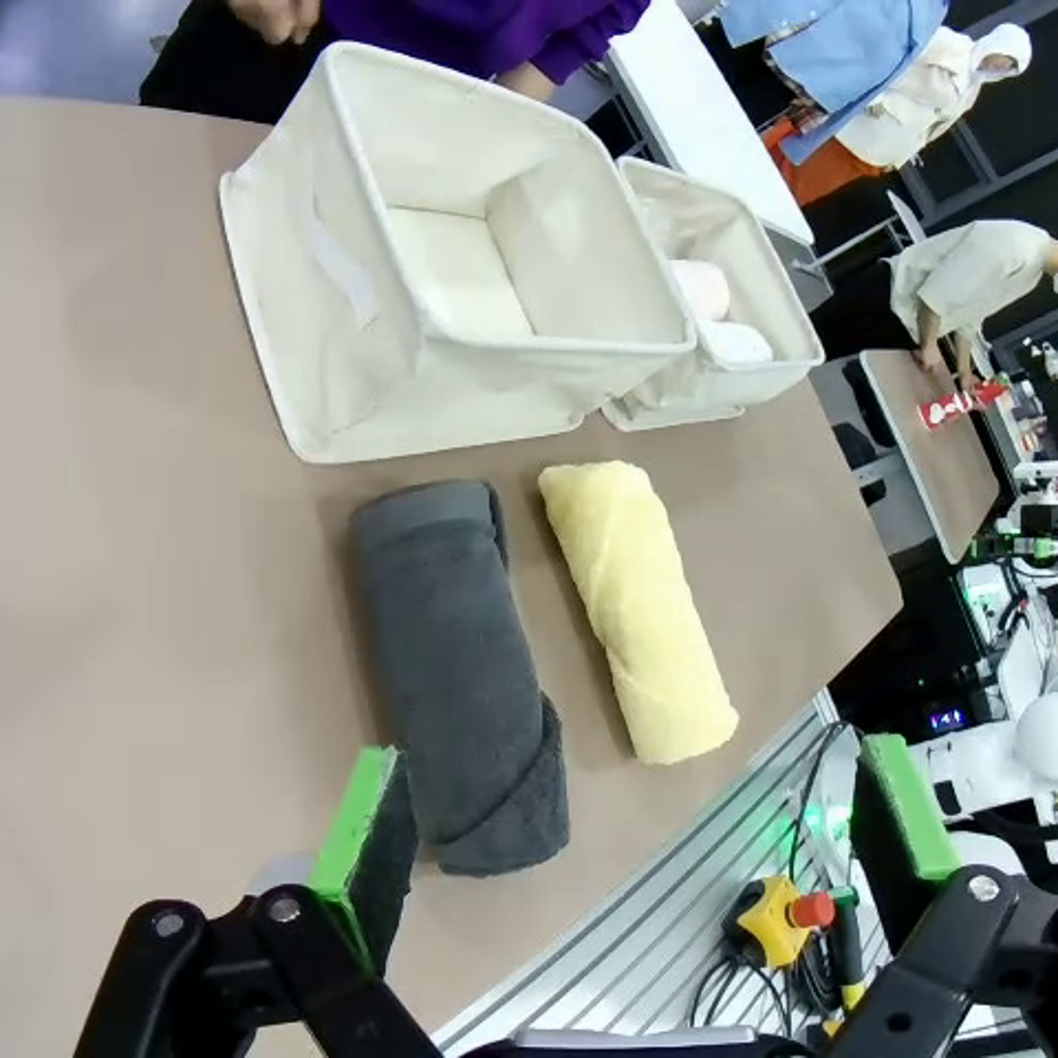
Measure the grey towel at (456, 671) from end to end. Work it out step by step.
Real size ≈ 20.2 cm
Edge pixels: (405, 488), (511, 870)
Apparent size = √((511 − 405)² + (870 − 488)²) = 396 px
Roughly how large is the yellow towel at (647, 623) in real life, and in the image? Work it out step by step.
Real size ≈ 21.4 cm
Edge pixels: (587, 464), (697, 755)
Apparent size = √((697 − 587)² + (755 − 464)²) = 311 px
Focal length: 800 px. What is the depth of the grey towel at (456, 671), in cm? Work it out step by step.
Depth = focal length × real size / apparent size = 800 × 20.2 / 396 = 40.8 cm
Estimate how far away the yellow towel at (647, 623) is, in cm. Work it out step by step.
Depth = focal length × real size / apparent size = 800 × 21.4 / 311 = 55.0 cm
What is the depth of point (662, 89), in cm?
122.3
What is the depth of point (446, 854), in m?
0.371
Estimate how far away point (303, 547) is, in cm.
41.6
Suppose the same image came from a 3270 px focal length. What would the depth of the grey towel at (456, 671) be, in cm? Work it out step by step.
Depth = focal length × real size / apparent size = 3270 × 20.2 / 396 = 166.8 cm
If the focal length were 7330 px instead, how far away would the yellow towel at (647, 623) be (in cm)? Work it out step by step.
Depth = focal length × real size / apparent size = 7330 × 21.4 / 311 = 504.4 cm
